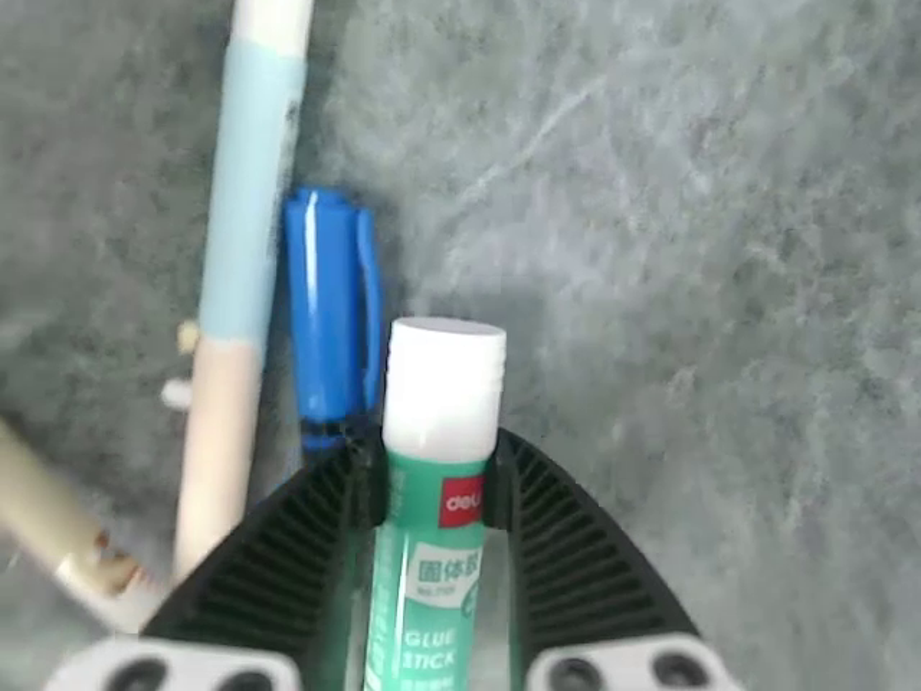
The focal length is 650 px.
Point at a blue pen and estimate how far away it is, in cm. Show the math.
Location: (337, 301)
Opposite edges: (328, 190), (344, 424)
Size in the image = sqrt((344 - 328)**2 + (424 - 190)**2) = 235 px
True size ~ 4.2 cm
Distance = focal length * true size / size in the image = 650 * 4.2 / 235 = 11.6 cm
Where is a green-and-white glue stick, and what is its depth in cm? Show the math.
Location: (446, 363)
Opposite edges: (389, 503), (481, 511)
Size in the image = sqrt((481 - 389)**2 + (511 - 503)**2) = 92 px
True size ~ 1.7 cm
Distance = focal length * true size / size in the image = 650 * 1.7 / 92 = 12.0 cm
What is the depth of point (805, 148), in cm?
11.9
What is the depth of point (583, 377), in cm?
13.0
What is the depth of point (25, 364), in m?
0.125
